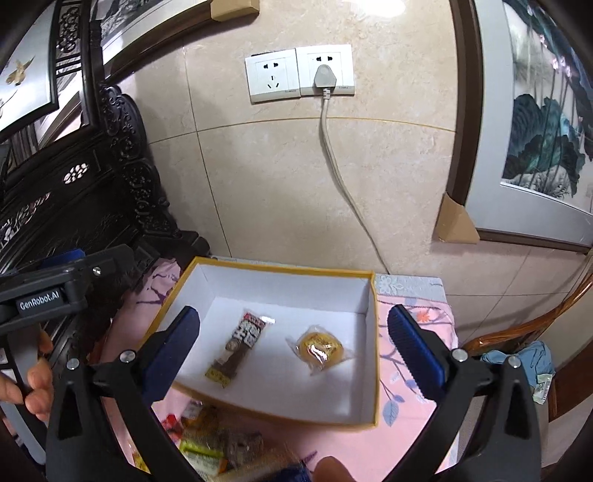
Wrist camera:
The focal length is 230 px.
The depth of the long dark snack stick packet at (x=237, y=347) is 35.1 cm.
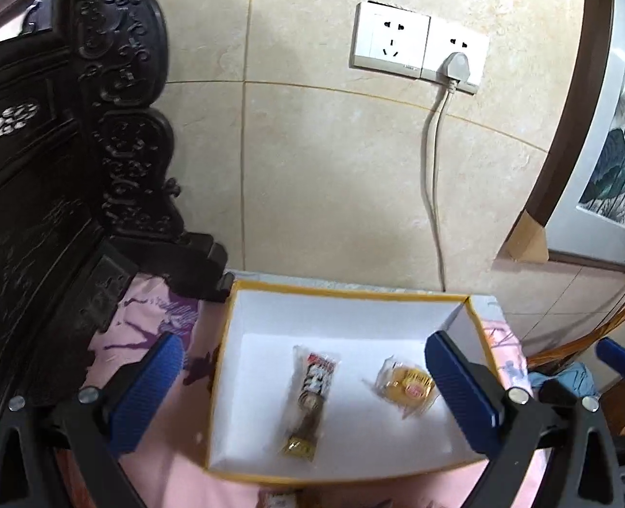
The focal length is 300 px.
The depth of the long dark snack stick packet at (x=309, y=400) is 34.0 cm.
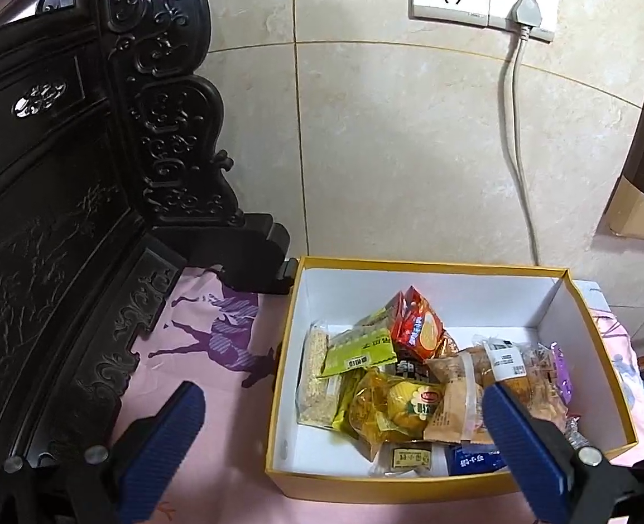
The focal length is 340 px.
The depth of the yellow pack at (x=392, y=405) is 28.5 cm.
